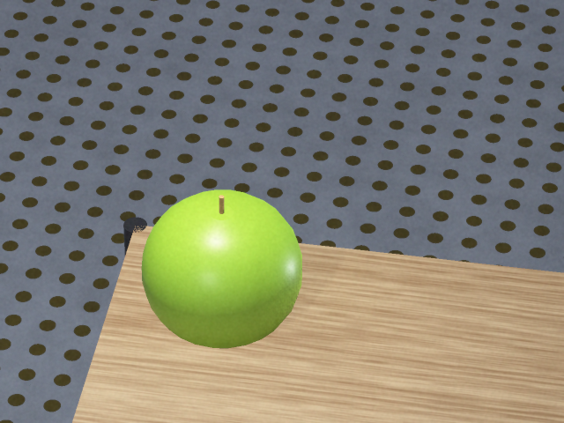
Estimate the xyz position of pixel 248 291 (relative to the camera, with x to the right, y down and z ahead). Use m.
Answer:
(-0.016, 0.039, 1.133)

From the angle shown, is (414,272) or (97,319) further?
(97,319)

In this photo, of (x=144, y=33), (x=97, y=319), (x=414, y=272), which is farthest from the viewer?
(x=144, y=33)

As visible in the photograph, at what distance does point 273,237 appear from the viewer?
114.4cm

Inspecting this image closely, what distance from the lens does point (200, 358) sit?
1.174 m

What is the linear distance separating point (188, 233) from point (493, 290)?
176 mm

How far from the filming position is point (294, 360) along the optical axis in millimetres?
1174

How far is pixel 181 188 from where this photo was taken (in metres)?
3.288

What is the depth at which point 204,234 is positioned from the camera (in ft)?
3.727

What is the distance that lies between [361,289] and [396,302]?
0.020m

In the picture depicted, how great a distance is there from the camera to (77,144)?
3.360m

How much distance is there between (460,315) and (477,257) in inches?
78.29

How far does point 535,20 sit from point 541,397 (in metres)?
2.491

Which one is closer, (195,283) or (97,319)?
(195,283)

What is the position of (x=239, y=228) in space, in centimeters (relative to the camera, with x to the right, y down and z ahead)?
(-2.1, 0.8, 113.9)

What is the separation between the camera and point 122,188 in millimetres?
3287

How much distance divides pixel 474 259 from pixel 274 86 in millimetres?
471

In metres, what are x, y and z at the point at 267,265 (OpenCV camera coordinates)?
(-0.007, 0.026, 1.137)

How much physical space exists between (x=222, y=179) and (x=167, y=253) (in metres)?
2.164

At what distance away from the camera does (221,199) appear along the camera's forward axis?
3.735ft

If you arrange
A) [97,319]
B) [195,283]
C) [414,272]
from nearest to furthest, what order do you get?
[195,283]
[414,272]
[97,319]

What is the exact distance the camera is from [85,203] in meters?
3.262

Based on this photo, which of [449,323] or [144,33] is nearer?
[449,323]
